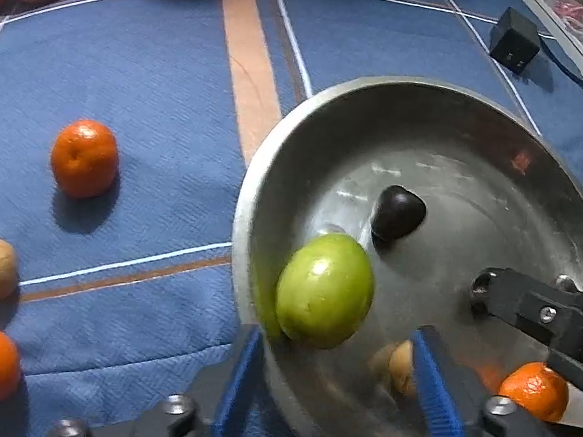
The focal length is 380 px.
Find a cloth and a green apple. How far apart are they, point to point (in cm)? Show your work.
Cloth: pixel (124, 306), depth ≈ 14.8 cm
Green apple: pixel (325, 287), depth ≈ 14.2 cm
Difference in the image plane ≈ 9.1 cm
Depth difference = 14.8 - 14.2 = 0.6 cm
Distance = √(difference in the image plane² + depth difference²) = √(9.1² + 0.6²) = 9.1 cm
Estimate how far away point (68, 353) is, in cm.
13.1
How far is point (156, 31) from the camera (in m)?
0.213
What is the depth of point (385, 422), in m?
0.159
